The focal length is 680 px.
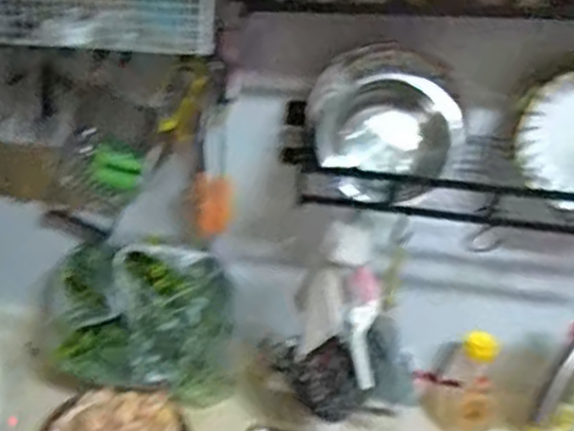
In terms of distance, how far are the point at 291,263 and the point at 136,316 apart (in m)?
0.248

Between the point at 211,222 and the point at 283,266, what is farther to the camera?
the point at 283,266

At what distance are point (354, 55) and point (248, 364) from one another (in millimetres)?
500

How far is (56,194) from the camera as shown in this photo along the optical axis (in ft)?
3.222

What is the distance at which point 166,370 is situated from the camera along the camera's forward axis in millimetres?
911

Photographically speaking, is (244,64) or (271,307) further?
(271,307)

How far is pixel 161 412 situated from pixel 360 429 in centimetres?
28.4

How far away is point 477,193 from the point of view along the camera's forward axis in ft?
2.635

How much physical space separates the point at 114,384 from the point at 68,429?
0.083 meters

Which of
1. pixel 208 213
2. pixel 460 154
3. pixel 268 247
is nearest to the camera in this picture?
pixel 460 154

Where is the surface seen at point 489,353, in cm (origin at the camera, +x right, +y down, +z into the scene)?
(26.4, 18.1, 98.4)

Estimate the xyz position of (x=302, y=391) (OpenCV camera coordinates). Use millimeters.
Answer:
(15, 214, 863)

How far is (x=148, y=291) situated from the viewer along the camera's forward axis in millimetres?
947

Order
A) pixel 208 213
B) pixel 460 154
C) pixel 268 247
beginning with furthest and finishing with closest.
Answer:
pixel 268 247
pixel 208 213
pixel 460 154

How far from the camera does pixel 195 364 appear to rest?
0.942 metres

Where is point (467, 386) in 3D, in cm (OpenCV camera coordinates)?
(23.4, 22.4, 98.0)

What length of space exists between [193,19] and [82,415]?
549 mm

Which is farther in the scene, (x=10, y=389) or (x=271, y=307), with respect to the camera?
(x=271, y=307)

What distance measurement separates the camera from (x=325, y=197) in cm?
78.0

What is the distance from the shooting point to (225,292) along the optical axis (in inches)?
39.51

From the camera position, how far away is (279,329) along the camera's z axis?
3.476 ft

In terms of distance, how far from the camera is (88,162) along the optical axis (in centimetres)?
92.6

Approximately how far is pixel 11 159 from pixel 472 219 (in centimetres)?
64.7
